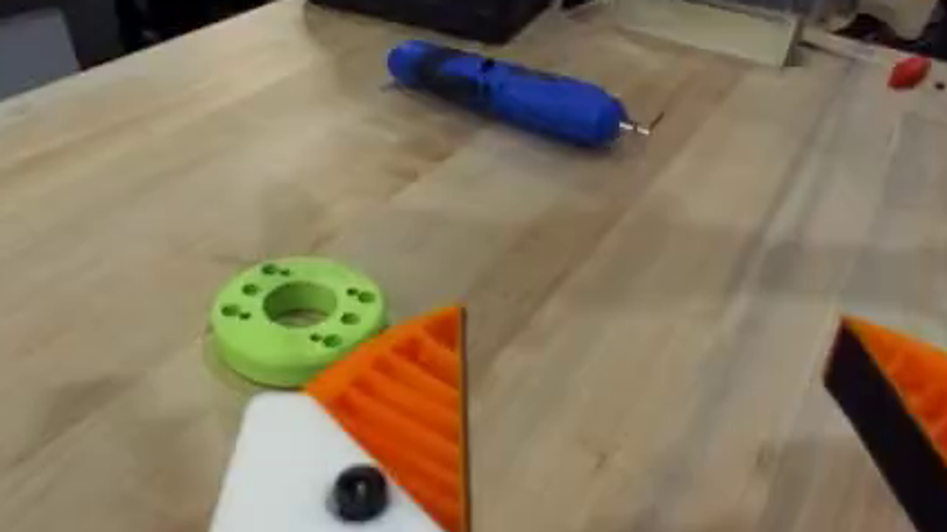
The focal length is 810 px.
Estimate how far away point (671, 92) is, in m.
0.731
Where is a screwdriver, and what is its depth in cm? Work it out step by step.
Location: (549, 105)
Edge pixels: (388, 56), (649, 133)
Size in pixels = √((649 − 388)² + (133 − 56)²) = 272 px
Physical size ≈ 22.5 cm
Depth = focal length × physical size ÷ size in pixels = 810 × 22.5 ÷ 272 = 67.0 cm
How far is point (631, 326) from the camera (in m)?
0.460
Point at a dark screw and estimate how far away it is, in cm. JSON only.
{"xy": [362, 486], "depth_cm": 12.9}
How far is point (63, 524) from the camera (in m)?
0.331
